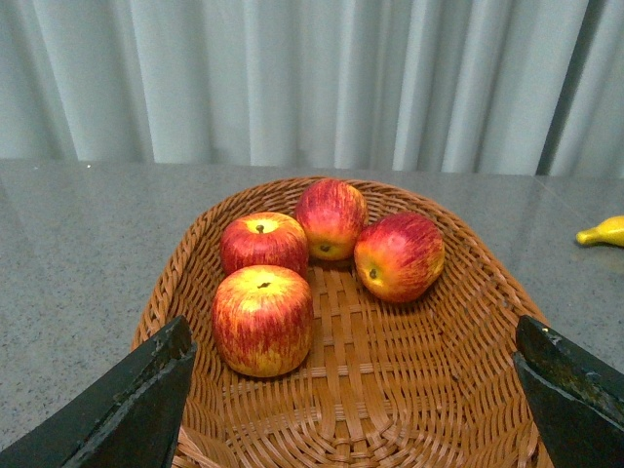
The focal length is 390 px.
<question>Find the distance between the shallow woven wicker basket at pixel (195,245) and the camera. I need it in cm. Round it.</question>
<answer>The depth is 31 cm.</answer>
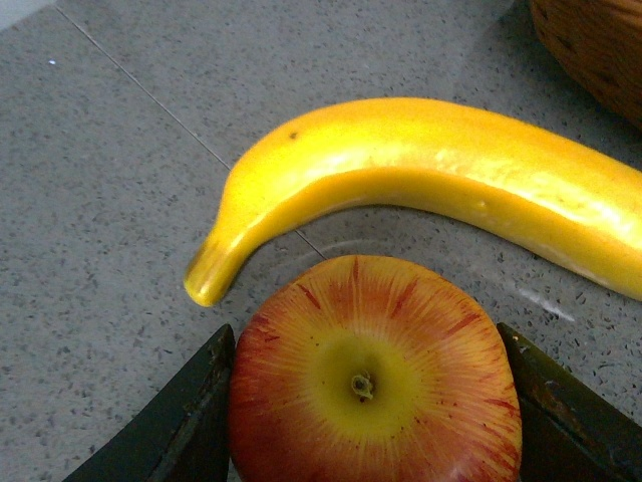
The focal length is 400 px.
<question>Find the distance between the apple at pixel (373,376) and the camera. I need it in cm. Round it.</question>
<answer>The depth is 8 cm.</answer>
